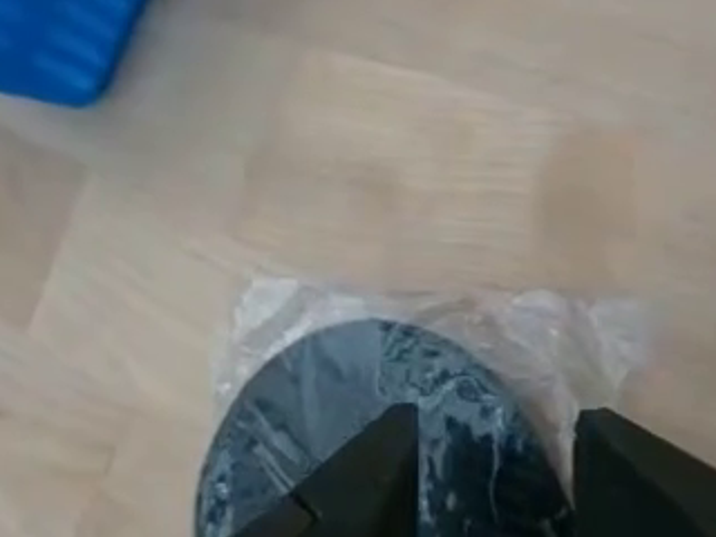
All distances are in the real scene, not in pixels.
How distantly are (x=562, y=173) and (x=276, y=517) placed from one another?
0.065 metres

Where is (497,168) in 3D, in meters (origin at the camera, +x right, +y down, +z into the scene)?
(0.021, -0.015, 0.110)

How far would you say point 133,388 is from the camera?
130 millimetres

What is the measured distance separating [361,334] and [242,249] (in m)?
0.029

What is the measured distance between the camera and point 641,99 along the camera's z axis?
0.102 m

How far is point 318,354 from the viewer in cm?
11.2

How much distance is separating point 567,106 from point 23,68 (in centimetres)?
9.5

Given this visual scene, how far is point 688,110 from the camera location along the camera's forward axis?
99 millimetres

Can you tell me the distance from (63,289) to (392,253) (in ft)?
0.218

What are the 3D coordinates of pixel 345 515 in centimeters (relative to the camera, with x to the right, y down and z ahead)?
(-0.1, 2.4, 6.9)

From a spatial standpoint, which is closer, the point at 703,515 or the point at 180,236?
the point at 703,515

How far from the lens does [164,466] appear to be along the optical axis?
12.4 cm

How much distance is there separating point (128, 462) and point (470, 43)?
3.58 inches

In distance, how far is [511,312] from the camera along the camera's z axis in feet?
0.343

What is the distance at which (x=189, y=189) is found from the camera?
133 millimetres

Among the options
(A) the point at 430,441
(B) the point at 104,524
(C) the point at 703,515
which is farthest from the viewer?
(B) the point at 104,524

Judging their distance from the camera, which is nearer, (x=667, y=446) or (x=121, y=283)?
(x=667, y=446)

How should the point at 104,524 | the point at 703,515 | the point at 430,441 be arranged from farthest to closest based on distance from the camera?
the point at 104,524 > the point at 430,441 > the point at 703,515

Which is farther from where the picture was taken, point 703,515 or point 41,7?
point 41,7

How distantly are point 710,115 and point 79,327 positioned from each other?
0.113m

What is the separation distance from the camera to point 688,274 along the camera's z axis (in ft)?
0.312

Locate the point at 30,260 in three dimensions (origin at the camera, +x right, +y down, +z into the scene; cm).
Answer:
(-6.3, -0.1, 14.6)

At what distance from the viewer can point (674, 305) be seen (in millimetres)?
95
